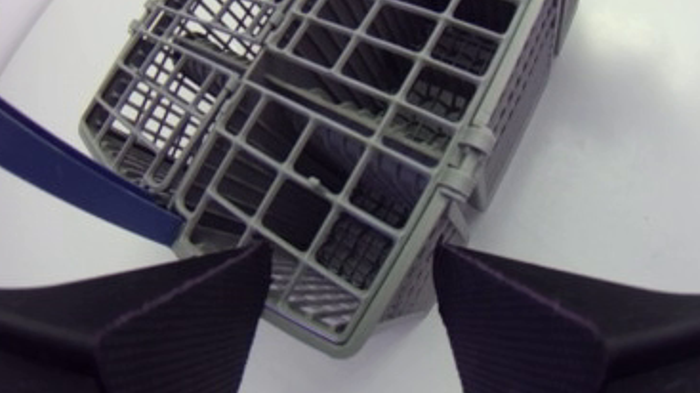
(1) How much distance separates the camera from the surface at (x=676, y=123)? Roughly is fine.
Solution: 19 cm
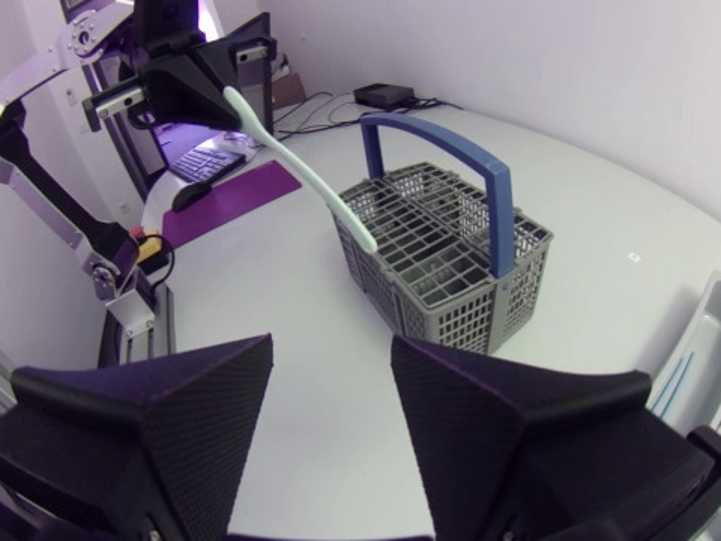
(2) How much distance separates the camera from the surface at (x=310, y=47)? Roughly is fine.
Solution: 167 cm
